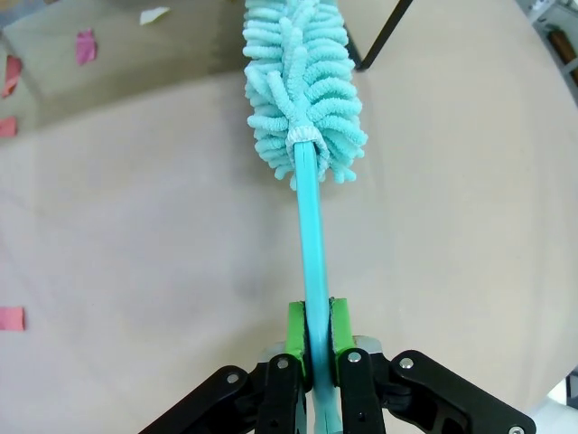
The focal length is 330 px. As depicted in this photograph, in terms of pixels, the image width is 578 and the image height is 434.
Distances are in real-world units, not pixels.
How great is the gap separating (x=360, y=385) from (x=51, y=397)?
25.5cm

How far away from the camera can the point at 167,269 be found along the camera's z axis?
0.737 ft

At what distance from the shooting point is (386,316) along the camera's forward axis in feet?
0.821

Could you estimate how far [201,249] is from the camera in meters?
0.232

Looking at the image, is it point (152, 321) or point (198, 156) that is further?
point (198, 156)

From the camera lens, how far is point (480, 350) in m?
0.263

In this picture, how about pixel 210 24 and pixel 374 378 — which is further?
pixel 210 24

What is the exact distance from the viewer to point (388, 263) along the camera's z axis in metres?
0.258

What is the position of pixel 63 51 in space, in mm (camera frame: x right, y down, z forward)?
(-228, -170, 236)

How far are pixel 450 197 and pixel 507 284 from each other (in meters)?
0.112

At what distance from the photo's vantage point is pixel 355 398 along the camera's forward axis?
3.20 inches

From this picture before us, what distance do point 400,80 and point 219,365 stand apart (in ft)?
0.999

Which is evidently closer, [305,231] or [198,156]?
[305,231]

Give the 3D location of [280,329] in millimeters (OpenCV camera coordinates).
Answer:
(-10, 79, 233)

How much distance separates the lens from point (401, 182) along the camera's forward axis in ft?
0.898

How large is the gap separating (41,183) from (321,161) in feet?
0.753

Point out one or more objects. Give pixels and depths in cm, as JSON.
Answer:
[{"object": "teal duster", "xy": [303, 81], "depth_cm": 14.5}]

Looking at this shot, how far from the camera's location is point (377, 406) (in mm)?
76
